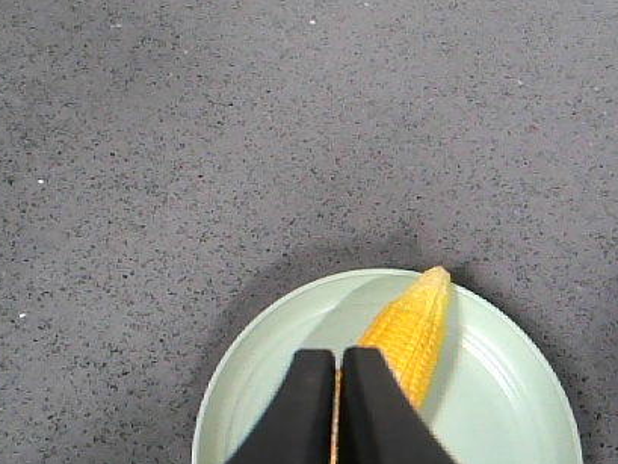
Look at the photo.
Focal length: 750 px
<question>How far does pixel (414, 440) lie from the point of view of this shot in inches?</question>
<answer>3.4 inches</answer>
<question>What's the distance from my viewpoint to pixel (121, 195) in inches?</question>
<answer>18.6 inches</answer>
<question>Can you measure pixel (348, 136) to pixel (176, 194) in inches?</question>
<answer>4.6 inches</answer>
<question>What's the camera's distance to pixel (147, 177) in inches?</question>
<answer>18.9 inches</answer>
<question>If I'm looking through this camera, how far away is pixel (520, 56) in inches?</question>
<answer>20.3 inches</answer>
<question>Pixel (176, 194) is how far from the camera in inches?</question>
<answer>18.6 inches</answer>
